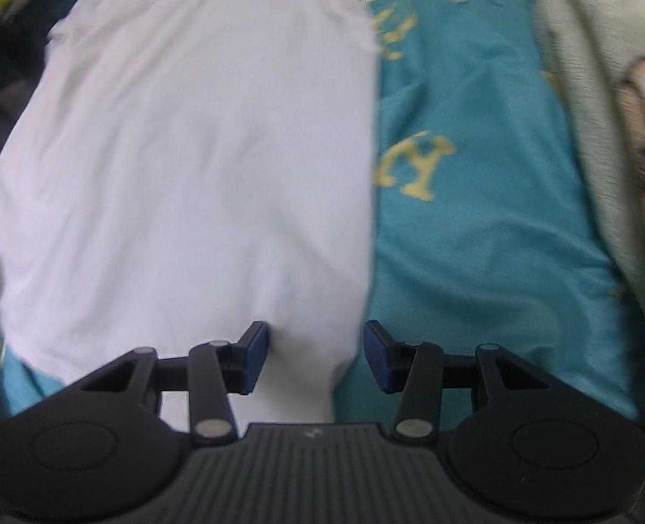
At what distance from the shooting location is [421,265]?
0.189 m

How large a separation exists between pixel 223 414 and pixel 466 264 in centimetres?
16.3

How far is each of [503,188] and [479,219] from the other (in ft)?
0.108

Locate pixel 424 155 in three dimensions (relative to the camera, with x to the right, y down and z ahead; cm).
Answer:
(6.4, -6.6, 20.2)

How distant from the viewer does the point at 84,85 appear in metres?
0.265

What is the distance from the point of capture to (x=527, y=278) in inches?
7.22

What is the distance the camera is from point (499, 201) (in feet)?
0.640

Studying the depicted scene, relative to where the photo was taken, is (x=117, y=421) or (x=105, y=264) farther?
(x=105, y=264)

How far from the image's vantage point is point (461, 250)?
18.9 cm

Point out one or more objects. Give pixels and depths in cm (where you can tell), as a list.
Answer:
- shirt (198, 155): 21.6 cm
- pale green blanket (610, 100)
- teal sheet (472, 239): 19.0 cm

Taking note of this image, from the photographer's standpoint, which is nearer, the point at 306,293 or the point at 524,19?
the point at 306,293

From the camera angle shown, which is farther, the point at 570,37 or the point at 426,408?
the point at 570,37

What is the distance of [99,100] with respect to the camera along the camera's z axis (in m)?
0.252

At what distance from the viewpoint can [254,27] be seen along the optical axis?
24.4cm

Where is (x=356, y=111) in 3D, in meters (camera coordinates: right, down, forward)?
(0.023, -0.100, 0.213)

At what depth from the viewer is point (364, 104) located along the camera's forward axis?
0.705ft

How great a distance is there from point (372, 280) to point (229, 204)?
97mm

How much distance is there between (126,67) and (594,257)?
1.419 ft
